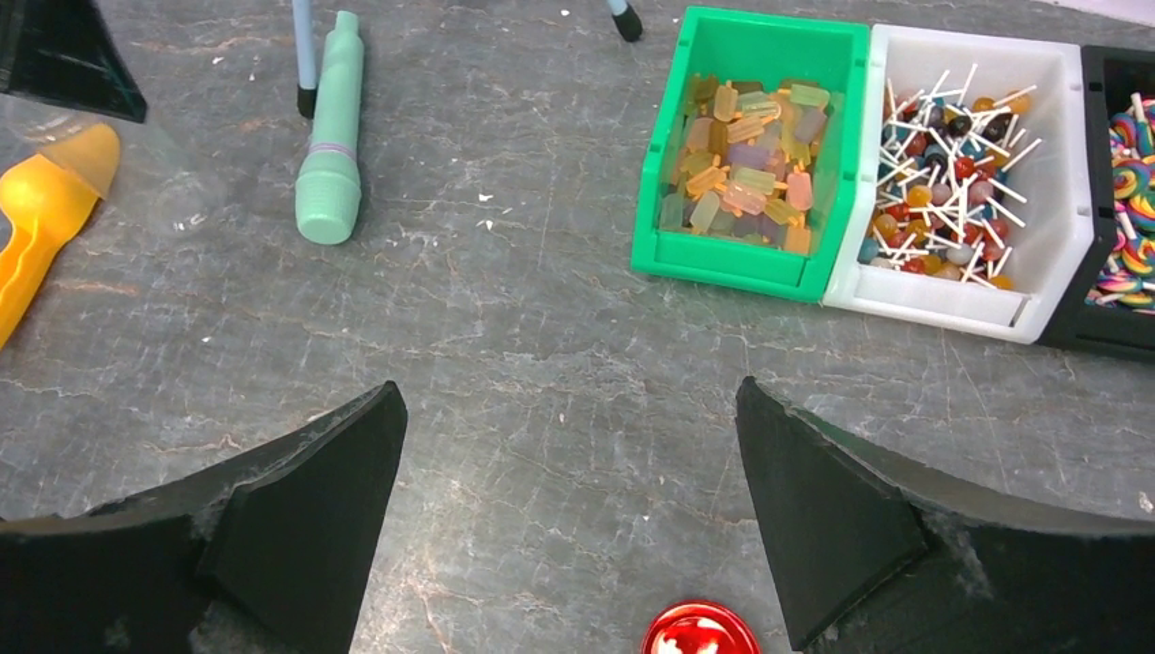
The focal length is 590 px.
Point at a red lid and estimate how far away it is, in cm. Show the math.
Position in the image: (699, 627)
Endpoints: (650, 627), (748, 627)
Size in the image = 748 - 650 = 98 px
Physical size ≈ 5.2 cm
Depth = focal length · physical size / size in the image = 590 · 5.2 / 98 = 31.3 cm
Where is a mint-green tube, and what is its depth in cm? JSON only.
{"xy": [326, 180], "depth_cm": 41.7}
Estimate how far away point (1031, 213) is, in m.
0.351
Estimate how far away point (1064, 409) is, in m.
0.349
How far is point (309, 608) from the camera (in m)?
0.097
